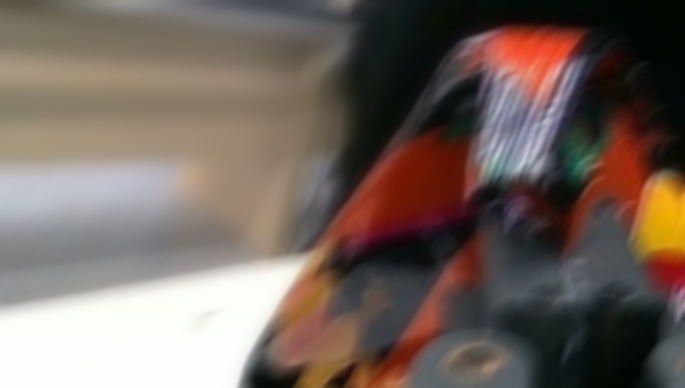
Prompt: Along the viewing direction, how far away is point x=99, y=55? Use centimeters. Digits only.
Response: 166.7

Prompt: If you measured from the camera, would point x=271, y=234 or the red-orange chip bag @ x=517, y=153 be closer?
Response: red-orange chip bag @ x=517, y=153

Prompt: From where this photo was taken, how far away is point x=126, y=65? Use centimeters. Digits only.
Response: 171.6

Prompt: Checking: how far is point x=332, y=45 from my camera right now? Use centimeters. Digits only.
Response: 189.9

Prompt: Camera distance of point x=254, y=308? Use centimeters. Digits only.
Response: 63.9

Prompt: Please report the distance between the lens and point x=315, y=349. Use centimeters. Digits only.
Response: 16.4

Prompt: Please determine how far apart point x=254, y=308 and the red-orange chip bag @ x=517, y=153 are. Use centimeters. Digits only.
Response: 54.3

